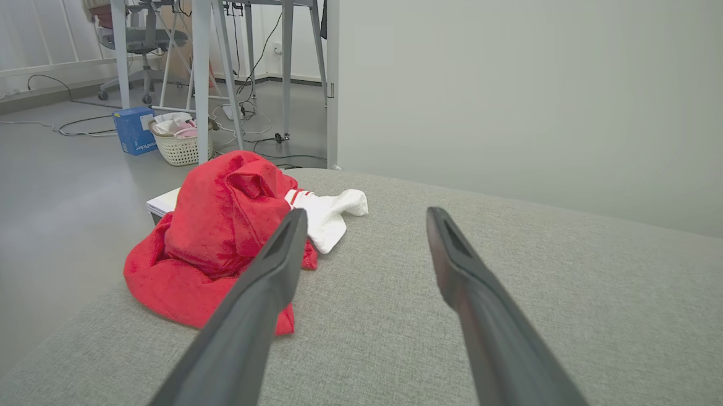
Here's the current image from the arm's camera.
Prompt: What's the distance from my viewpoint to the spot at (109, 391)? Roughly is fine.
Response: About 8 inches

Prompt: Compared with the spot at (83, 241), is the spot at (140, 161) farther from the camera?
Response: Yes

Prompt: When you look at this photo, can you tell me which of the two, the laundry basket near (179, 144) or the garment near (219, 232), is positioned farther away from the camera that took it?
Response: The laundry basket

Prompt: How much farther than the spot at (652, 111) is the spot at (23, 203) from the camera? Roughly is fine.
Response: About 20 inches

Prompt: Tell me the distance from the viewpoint to the spot at (390, 376). Roughly is fine.
Response: About 9 inches

Prompt: what depth is the spot at (479, 273) at
Roughly is fine.
Response: About 3 inches

